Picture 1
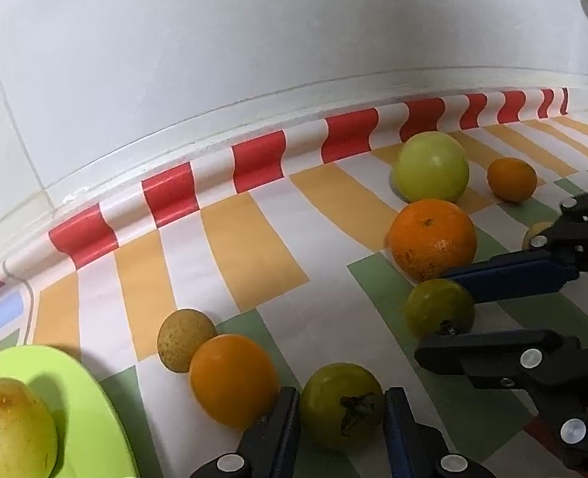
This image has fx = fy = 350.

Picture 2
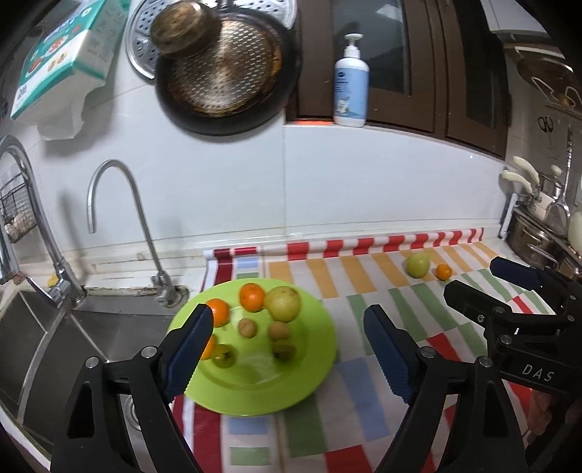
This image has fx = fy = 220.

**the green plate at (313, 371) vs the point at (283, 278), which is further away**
The point at (283, 278).

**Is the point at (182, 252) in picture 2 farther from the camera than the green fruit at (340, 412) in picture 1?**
Yes.

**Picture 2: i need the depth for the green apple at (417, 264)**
36.1 cm.

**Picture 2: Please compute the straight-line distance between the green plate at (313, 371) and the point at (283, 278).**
19.2 cm.

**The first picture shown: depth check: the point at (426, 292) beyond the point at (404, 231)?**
No.

